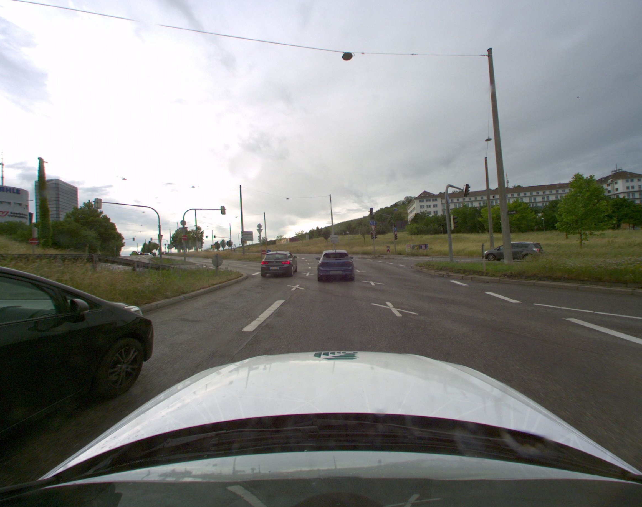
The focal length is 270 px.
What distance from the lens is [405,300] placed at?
7.89 meters

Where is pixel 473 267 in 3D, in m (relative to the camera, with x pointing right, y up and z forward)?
(7.11, -0.67, 12.22)

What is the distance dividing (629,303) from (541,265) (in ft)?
14.4

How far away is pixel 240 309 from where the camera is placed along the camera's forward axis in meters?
7.30

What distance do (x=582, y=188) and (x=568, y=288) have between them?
25294 millimetres

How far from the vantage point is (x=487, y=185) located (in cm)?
2875

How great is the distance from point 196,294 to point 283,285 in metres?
3.45

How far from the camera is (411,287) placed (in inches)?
405

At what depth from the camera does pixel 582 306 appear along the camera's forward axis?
21.0ft

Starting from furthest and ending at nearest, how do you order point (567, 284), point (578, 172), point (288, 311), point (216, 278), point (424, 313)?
1. point (578, 172)
2. point (216, 278)
3. point (567, 284)
4. point (288, 311)
5. point (424, 313)

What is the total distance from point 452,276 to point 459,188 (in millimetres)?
10880

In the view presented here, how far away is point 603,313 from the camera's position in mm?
5698

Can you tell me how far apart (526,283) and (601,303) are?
324 cm

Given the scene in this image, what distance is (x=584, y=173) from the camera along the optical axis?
2564 centimetres

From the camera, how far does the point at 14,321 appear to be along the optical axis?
86.1 inches

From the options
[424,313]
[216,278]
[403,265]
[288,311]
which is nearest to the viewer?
[424,313]

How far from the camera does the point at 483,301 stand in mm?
7393

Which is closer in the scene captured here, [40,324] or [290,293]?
[40,324]

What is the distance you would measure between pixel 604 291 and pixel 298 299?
374 inches

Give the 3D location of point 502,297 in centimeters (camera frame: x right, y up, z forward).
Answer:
(542, -128, 783)

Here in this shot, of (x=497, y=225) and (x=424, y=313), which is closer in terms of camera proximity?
(x=424, y=313)

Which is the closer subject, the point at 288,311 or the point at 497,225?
the point at 288,311

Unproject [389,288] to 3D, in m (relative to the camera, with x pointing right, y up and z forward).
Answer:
(2.63, -1.30, 10.19)
